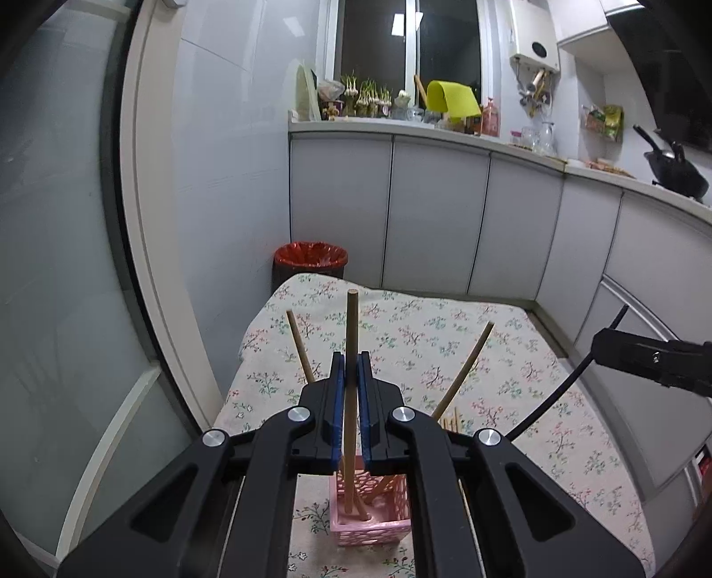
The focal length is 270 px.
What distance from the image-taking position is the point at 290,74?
77.9cm

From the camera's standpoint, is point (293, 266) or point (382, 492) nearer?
point (382, 492)

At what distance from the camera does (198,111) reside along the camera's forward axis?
1.232 ft

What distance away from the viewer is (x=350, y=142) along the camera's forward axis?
0.919 meters

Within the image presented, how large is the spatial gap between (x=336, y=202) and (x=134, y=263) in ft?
3.017

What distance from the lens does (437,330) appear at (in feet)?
1.737

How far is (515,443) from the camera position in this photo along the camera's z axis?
29.3 cm

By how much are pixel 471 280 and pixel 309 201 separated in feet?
2.525

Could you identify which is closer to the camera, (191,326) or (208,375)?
(191,326)

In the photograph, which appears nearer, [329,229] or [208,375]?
[208,375]

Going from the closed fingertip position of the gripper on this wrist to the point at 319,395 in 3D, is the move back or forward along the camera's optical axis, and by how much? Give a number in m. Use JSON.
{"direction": "back", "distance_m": 0.040}

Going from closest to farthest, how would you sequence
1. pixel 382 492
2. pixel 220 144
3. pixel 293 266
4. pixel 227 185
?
pixel 382 492 → pixel 220 144 → pixel 227 185 → pixel 293 266

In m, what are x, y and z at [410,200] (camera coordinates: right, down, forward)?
(0.229, -0.362, 1.005)

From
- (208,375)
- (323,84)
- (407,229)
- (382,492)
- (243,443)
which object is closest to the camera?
(243,443)

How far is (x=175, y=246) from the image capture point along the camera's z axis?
243 mm

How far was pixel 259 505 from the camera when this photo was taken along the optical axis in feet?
0.145

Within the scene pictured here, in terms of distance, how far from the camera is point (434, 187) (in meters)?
0.971

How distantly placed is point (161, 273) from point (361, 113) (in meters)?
1.512

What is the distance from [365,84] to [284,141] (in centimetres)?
83.0

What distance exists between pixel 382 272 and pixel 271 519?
113.3 cm

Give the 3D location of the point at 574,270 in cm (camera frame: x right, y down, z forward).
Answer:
(91.7, -9.5, 85.1)

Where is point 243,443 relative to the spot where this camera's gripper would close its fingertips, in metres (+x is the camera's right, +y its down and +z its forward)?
(-0.033, 0.011, -0.060)

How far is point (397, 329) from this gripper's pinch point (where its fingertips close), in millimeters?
411

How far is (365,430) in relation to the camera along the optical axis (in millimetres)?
75

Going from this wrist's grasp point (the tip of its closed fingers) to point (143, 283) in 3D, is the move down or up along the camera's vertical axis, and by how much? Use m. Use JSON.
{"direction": "up", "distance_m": 0.044}

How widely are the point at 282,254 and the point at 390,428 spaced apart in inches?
36.44

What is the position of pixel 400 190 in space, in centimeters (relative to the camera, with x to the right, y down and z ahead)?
(18.7, -39.7, 98.9)
